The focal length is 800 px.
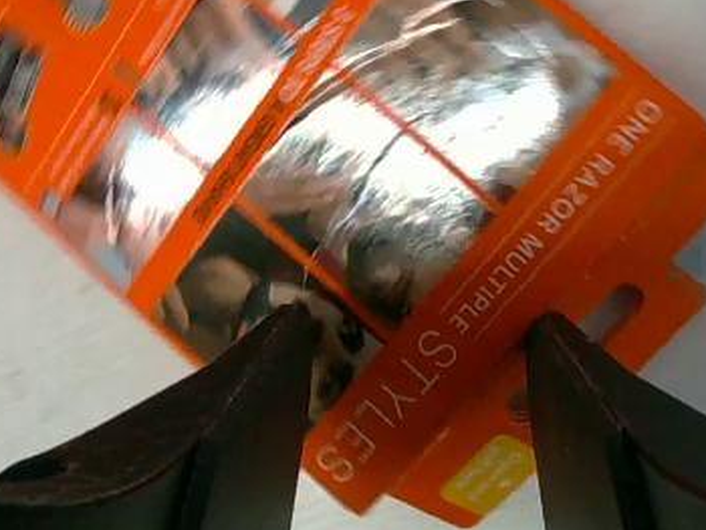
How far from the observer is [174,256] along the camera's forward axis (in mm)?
155

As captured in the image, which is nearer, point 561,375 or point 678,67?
point 561,375

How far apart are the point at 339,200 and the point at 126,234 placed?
4.5 centimetres

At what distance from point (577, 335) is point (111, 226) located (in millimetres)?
91

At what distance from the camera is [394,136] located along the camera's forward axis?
5.34 inches

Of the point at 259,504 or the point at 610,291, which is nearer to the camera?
the point at 259,504

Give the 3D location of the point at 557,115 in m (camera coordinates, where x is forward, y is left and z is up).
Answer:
(0.127, -0.034, 0.025)

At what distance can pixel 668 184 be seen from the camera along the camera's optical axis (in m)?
0.125

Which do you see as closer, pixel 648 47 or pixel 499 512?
pixel 648 47

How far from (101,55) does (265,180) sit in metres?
0.040

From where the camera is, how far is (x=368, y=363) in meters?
0.146

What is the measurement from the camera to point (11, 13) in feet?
0.519

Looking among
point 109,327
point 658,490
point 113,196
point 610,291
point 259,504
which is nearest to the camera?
point 658,490

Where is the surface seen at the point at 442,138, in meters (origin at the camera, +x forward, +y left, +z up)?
(0.133, -0.015, 0.022)

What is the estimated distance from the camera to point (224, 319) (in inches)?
6.09

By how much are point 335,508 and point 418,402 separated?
5.3 centimetres

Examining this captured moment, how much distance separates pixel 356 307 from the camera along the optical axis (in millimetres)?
144

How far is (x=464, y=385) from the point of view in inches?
5.64

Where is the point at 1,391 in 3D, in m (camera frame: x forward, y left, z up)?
(0.212, 0.090, -0.032)

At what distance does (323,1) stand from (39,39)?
0.195ft

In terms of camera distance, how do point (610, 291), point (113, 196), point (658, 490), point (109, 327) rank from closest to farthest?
1. point (658, 490)
2. point (610, 291)
3. point (113, 196)
4. point (109, 327)

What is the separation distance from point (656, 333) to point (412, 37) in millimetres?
67

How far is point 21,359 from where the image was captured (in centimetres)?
20.8
